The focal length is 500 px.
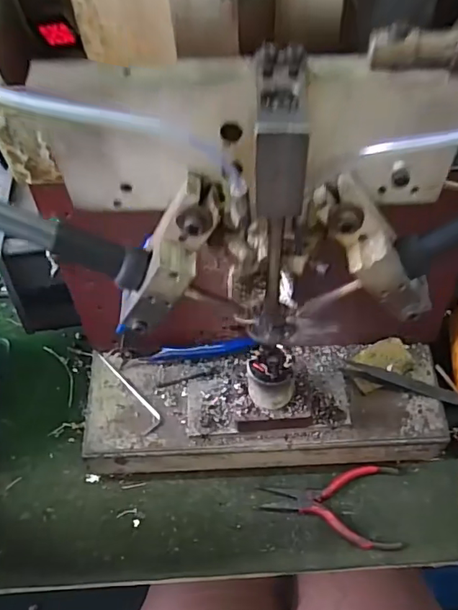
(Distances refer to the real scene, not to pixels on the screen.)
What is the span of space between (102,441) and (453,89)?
325 mm

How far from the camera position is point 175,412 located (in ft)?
1.33

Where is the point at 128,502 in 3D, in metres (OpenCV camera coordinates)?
(-0.087, 0.173, 0.408)

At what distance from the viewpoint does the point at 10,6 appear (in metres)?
0.34

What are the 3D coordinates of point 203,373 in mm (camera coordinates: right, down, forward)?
(-21, 64, 427)

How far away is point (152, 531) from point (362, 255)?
28.3cm

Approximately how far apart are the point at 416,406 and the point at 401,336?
6.3 centimetres

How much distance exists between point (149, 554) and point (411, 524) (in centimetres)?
22.2

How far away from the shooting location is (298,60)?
21.4 centimetres

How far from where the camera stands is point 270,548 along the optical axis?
0.37 m

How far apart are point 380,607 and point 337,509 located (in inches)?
7.95

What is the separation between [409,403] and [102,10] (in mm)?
322

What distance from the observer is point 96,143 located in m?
0.24

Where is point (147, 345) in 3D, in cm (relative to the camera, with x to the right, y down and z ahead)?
(-6.8, 4.0, 42.8)

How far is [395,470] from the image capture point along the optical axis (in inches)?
15.83

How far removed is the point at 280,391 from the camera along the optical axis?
35.2 centimetres

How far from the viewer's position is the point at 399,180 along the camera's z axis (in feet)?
0.80

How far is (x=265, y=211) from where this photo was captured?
0.728 ft
